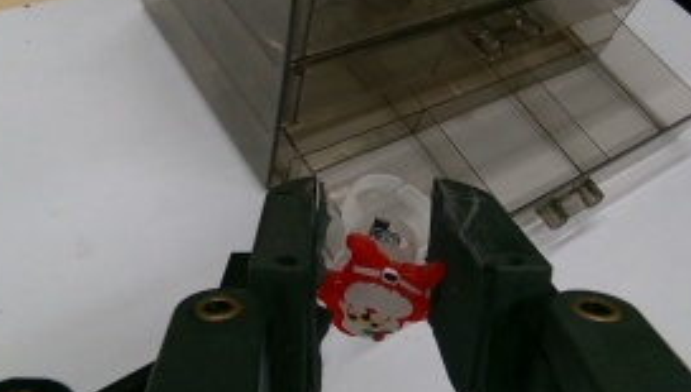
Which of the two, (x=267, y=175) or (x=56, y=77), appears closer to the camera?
(x=267, y=175)

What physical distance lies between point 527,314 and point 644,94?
0.285m

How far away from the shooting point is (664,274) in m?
0.259

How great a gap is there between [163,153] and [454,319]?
0.602 feet

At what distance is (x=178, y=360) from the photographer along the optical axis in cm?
6.2

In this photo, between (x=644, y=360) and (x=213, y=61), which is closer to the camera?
(x=644, y=360)

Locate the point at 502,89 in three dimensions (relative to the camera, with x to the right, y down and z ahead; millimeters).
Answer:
(84, -57, 298)

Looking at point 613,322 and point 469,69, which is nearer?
point 613,322

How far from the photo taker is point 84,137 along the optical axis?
0.238 metres

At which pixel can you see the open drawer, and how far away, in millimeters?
(510, 125), 290 millimeters

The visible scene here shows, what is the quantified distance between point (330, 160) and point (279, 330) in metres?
0.173

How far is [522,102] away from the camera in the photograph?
0.301m

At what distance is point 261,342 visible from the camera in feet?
0.224

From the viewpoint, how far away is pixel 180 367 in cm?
6.1

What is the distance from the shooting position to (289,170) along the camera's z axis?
0.741 ft

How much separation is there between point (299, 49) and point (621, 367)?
0.468 ft

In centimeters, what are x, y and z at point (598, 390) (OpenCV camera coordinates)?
(2.7, 2.1, 5.9)

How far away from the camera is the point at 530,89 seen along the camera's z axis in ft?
1.012
